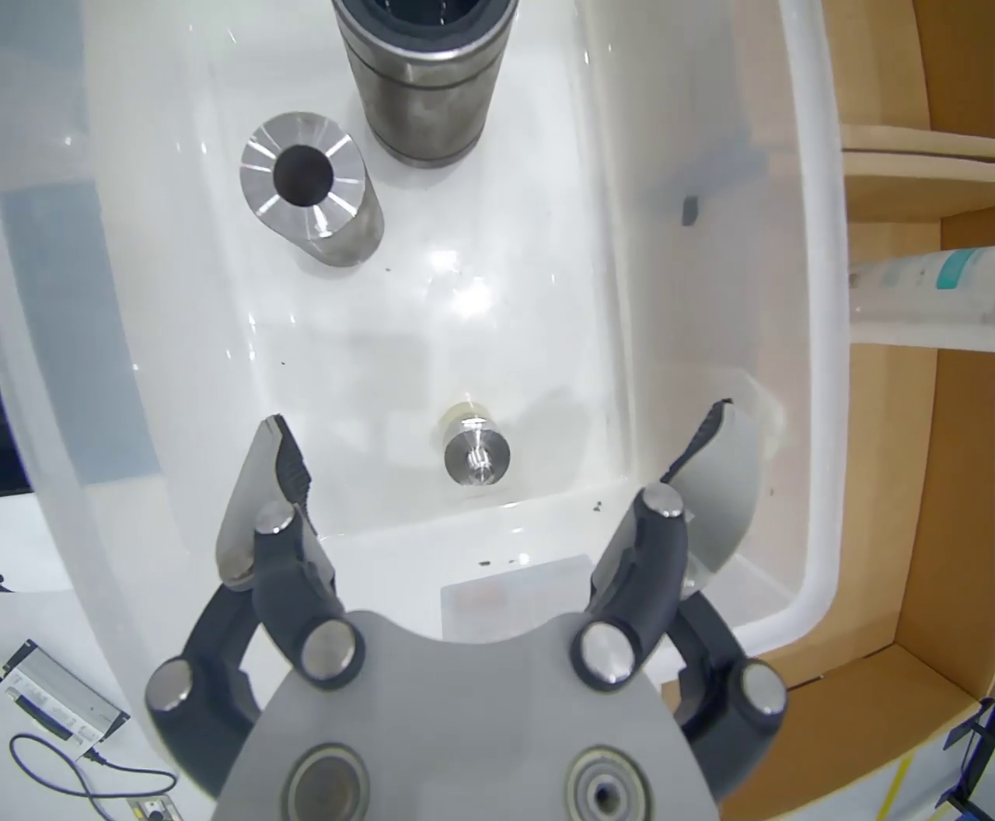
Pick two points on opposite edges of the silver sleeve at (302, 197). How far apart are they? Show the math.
Real size ≈ 3.6 cm
Opposite edges: (259, 219), (365, 166)
Size in the image = √((365 − 259)² + (219 − 166)²) = 119 px
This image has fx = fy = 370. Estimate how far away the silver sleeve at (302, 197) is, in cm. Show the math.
Depth = focal length × real size / size in the image = 370 × 3.6 / 119 = 11.2 cm
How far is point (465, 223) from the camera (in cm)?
16.7
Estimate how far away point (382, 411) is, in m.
0.18
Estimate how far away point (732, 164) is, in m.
0.10
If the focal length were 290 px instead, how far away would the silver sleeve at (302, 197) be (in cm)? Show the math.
Depth = focal length × real size / size in the image = 290 × 3.6 / 119 = 8.8 cm
